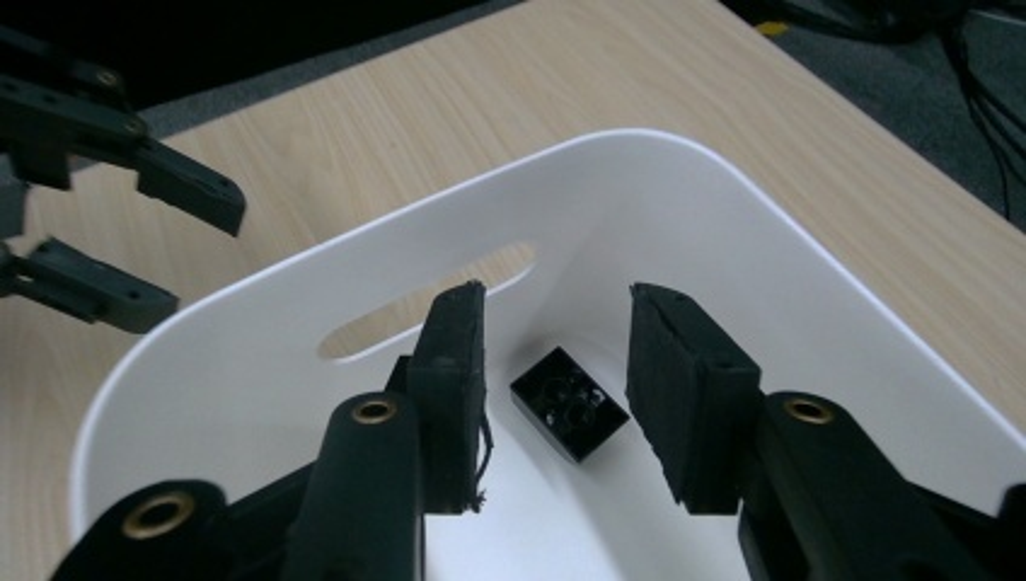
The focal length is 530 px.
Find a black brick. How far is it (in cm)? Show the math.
Pixel: (569, 403)
Opposite edges: (529, 367), (603, 441)
Apparent size = sqrt((603 - 529)^2 + (441 - 367)^2) = 105 px
True size ≈ 4.6 cm
Depth = focal length * true size / apparent size = 530 * 4.6 / 105 = 23.2 cm
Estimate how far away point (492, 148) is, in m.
0.352
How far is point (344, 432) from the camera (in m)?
0.064
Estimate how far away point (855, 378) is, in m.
0.142
